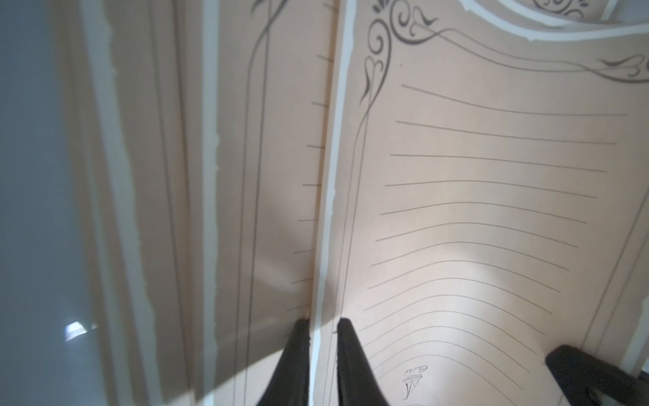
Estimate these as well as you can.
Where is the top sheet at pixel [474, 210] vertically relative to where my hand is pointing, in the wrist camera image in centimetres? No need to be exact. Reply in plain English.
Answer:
Shift 3 centimeters up to line up.
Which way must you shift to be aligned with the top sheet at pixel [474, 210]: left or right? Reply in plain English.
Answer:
Looks like right.
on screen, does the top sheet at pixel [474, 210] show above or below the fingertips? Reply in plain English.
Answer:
In the shot, the top sheet at pixel [474, 210] is above the fingertips.
